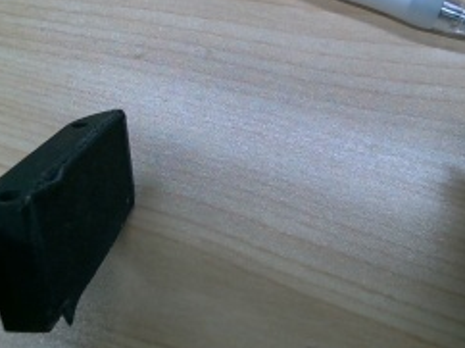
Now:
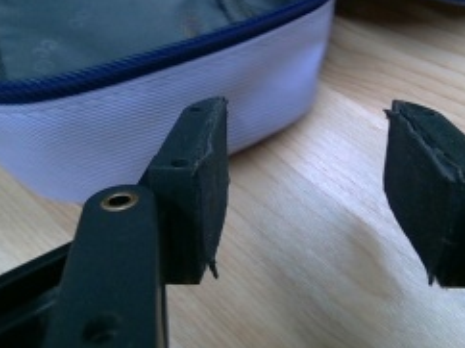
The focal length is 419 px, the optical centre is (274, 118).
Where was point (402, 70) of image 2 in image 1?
out of view
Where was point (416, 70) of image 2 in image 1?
out of view
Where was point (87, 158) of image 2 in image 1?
out of view
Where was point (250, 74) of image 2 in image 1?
out of view
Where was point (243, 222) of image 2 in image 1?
out of view
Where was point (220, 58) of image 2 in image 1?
out of view
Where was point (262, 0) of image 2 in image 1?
out of view
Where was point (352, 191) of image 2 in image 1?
out of view
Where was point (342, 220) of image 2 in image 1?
out of view
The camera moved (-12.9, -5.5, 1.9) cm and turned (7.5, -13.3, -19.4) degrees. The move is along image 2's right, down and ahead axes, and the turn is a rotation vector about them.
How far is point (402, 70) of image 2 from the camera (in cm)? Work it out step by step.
In image 1: out of view, so can't triangulate
Depth ≈ 15.2 cm
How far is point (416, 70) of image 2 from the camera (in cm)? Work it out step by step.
In image 1: out of view, so can't triangulate
Depth ≈ 15.2 cm
